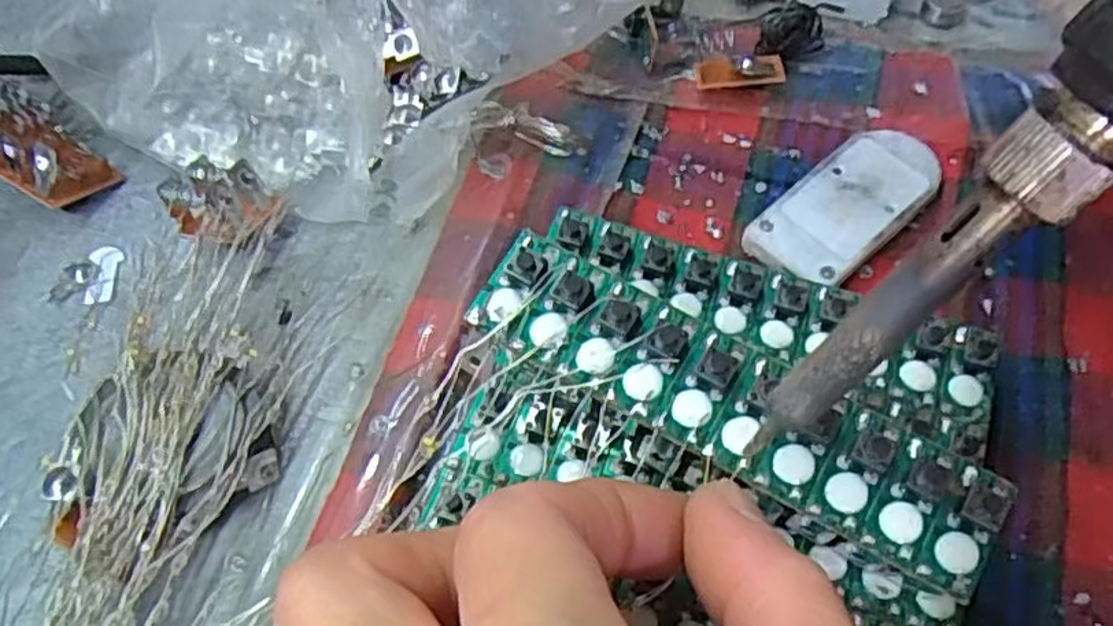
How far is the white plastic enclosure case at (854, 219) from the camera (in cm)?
19.2
